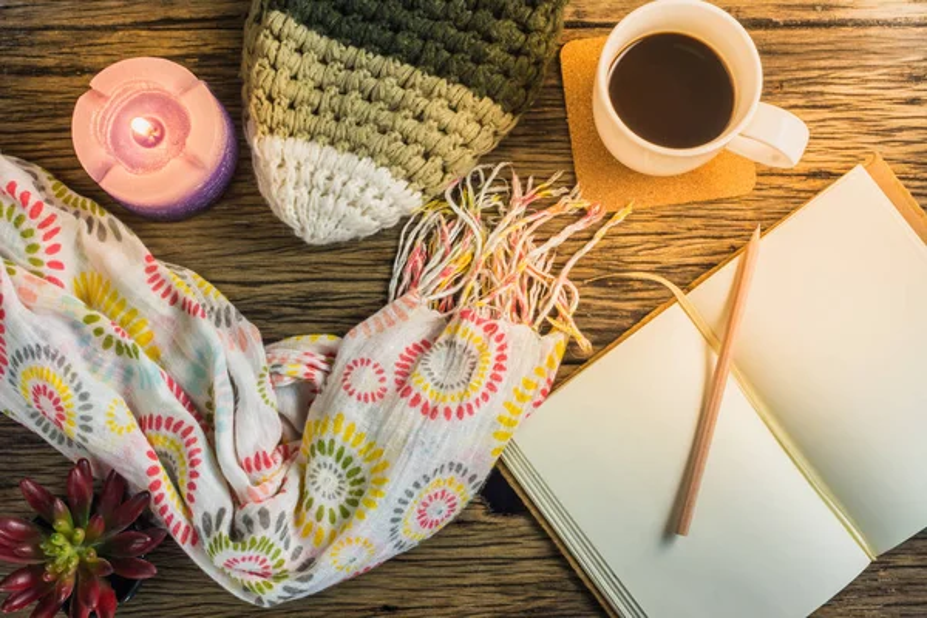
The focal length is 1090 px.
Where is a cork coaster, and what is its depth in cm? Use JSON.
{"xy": [620, 176], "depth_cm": 57.4}
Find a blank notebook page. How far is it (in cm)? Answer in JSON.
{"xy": [641, 478], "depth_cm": 56.1}
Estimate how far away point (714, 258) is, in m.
0.575
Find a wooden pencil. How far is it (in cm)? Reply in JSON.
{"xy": [717, 387], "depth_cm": 55.2}
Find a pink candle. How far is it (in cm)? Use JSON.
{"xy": [155, 138], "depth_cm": 54.4}
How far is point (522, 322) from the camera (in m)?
0.571
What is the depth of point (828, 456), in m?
0.555
